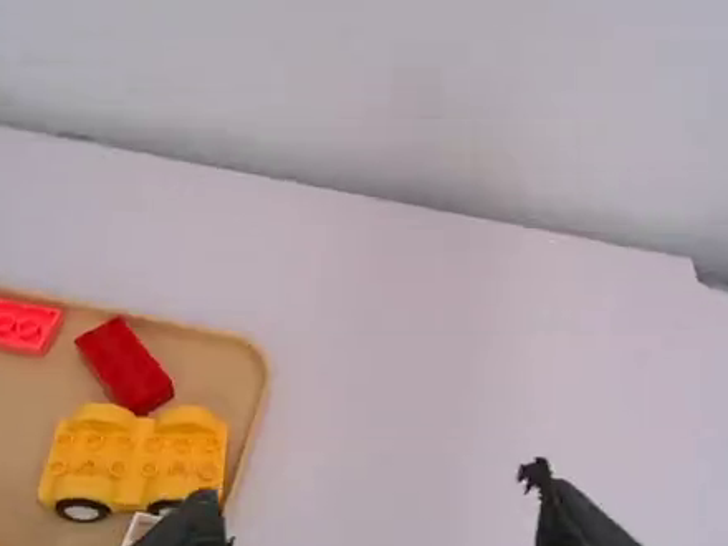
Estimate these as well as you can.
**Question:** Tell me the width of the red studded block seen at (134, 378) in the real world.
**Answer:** I'd say 32 mm.

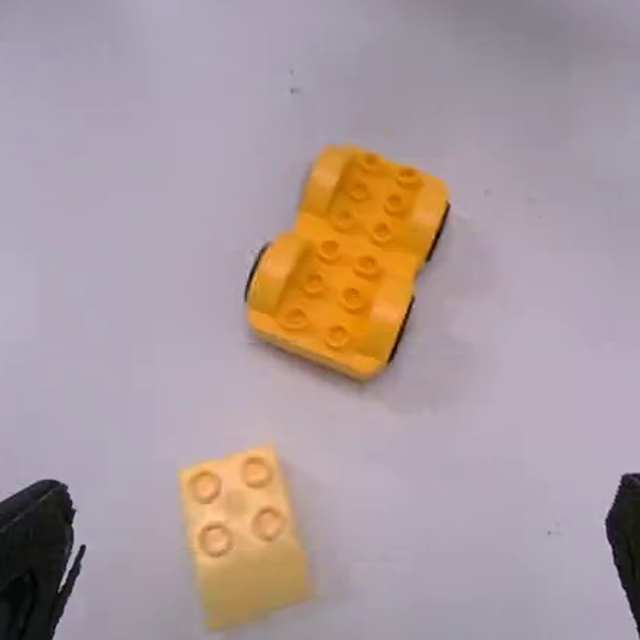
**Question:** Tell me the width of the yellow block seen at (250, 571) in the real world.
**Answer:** I'd say 31 mm.

